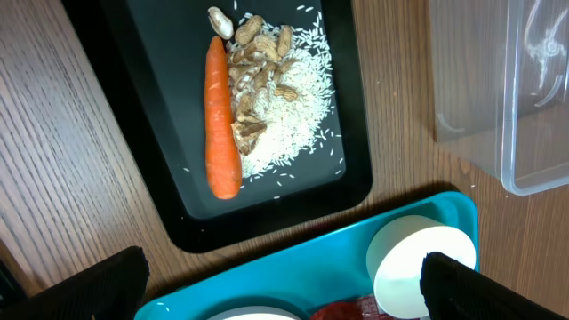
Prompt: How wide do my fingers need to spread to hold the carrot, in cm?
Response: 2.3

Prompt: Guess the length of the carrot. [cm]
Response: 13.1

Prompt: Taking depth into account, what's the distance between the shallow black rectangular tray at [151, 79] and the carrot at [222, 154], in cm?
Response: 8.5

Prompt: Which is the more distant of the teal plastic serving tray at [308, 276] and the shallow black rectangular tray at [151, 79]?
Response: teal plastic serving tray

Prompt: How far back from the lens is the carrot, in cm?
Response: 24.3

